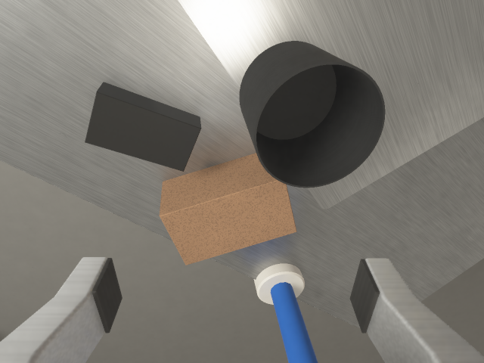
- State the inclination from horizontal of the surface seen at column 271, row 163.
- 89 degrees
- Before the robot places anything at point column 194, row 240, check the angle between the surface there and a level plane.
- 0 degrees
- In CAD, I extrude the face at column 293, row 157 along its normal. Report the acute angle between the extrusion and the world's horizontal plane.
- 1 degree
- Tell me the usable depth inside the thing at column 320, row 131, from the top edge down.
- 11.3 cm
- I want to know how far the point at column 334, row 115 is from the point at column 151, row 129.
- 23.0 cm
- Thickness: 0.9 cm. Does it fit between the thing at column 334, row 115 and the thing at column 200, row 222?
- yes
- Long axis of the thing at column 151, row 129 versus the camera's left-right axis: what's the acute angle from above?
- 25 degrees
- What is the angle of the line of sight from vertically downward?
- 34 degrees
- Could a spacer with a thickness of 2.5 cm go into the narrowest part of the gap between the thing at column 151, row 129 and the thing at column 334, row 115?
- yes
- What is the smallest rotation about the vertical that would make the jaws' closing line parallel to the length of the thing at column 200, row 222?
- 15 degrees
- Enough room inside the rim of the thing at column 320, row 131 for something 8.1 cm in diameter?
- yes
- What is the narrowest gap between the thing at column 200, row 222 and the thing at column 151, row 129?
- 2.6 cm
